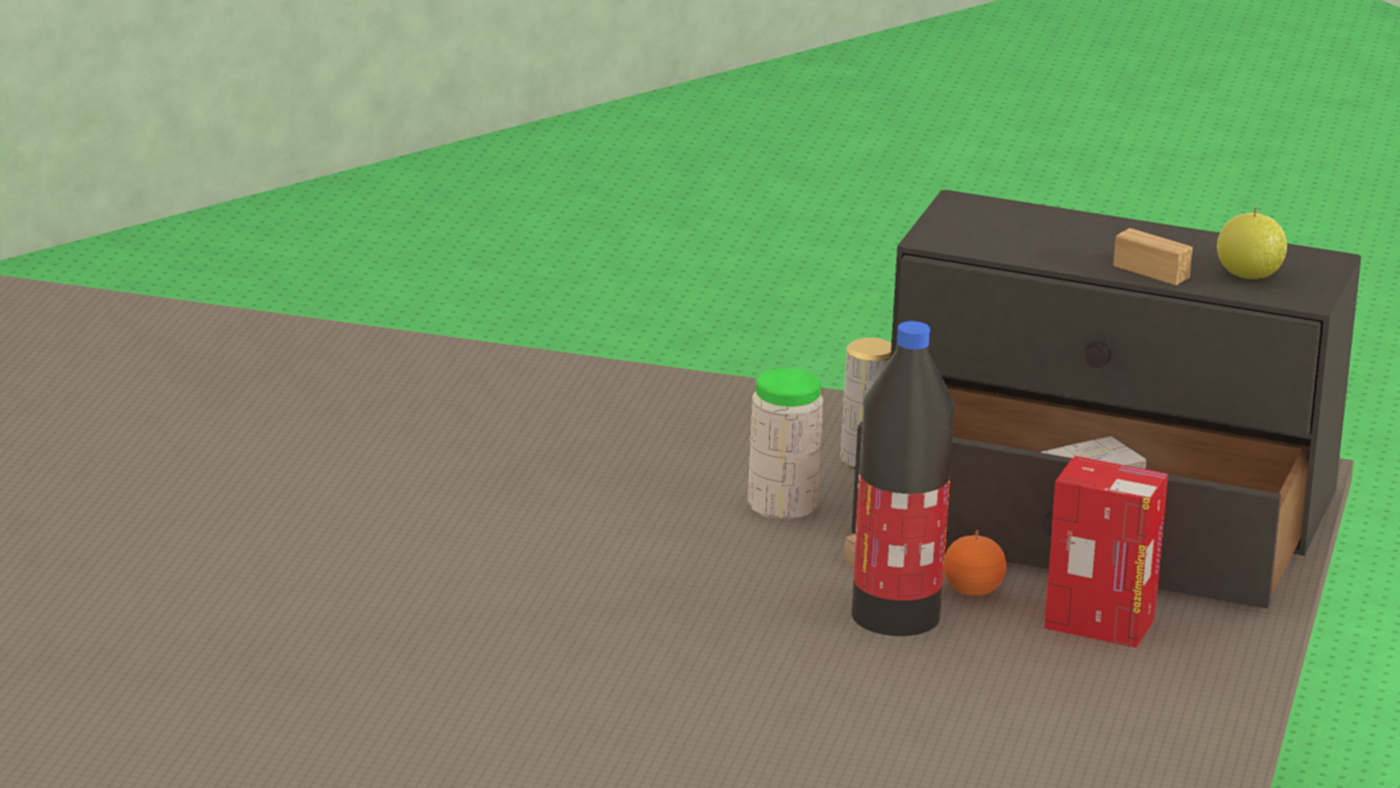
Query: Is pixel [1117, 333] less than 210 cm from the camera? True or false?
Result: false
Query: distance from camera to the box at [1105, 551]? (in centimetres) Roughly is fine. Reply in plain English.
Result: Around 422 cm.
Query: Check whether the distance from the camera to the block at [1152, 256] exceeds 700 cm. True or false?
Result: false
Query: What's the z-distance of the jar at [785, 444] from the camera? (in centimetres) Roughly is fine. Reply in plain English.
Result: About 444 cm from the camera.
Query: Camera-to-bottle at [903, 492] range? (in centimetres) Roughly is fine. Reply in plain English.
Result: That's 419 cm.
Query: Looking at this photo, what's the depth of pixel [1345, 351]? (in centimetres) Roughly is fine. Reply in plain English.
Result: Approximately 449 cm.
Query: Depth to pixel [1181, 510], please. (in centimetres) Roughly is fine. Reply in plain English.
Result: It's roughly 431 cm from the lens.
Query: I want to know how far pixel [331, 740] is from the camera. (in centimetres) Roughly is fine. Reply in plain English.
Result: Approximately 403 cm.
